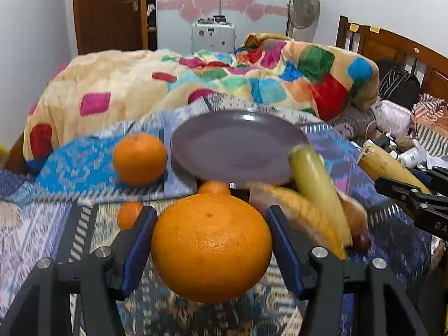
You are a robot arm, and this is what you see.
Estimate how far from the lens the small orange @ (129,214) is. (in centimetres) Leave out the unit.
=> 18.2
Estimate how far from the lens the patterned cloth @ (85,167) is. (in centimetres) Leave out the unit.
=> 27.4
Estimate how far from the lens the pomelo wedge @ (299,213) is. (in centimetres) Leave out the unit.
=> 14.7
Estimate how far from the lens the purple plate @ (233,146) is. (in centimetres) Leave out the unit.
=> 30.2
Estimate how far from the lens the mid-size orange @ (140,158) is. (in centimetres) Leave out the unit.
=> 22.6
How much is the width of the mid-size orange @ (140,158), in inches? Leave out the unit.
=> 2.5
